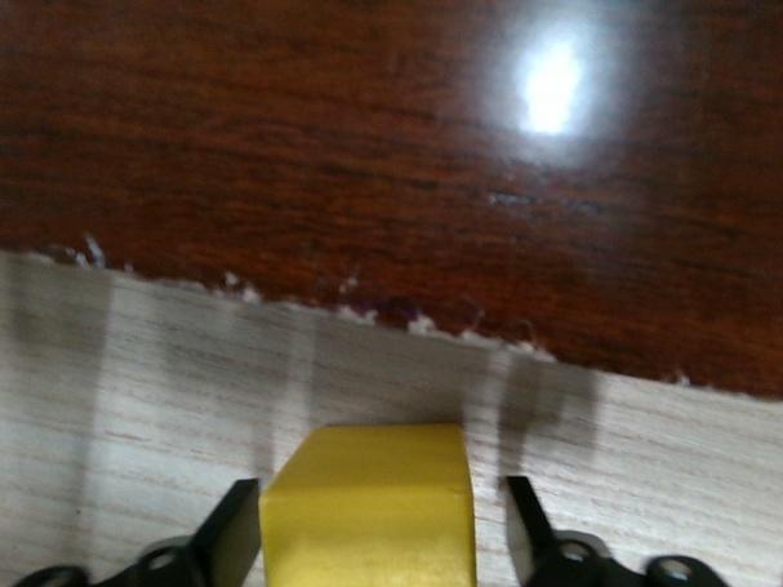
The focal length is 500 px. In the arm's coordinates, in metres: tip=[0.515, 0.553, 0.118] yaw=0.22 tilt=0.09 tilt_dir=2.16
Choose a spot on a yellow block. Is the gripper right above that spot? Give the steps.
Yellow block: at (366, 516)
Where the gripper would land: (383, 493)
Gap right in the picture ≈ 0.002 m
Gap up in the picture ≈ 0.016 m (measured in the arm's xy plane; from this camera angle, the point appears below the landing spot)
Picture right, in the arm's axes = (cos(yaw), sin(yaw)) = (cos(0.22), sin(0.22)) = (0.976, 0.218)
Picture up, in the arm's axes = (-sin(yaw), cos(yaw)) = (-0.218, 0.976)
Move = gap right × picture right + gap up × picture up = 0.002 × (0.976, 0.218) + 0.016 × (-0.218, 0.976) = (-0.002, 0.016) m
Target = tip + move = (0.515, 0.553) + (-0.002, 0.016) = (0.513, 0.569) m
Length of the move = √((-0.002)² + 0.016²) = 0.016 m
Lined up (within 0.02 m)? 0.016 < 0.02, so yes
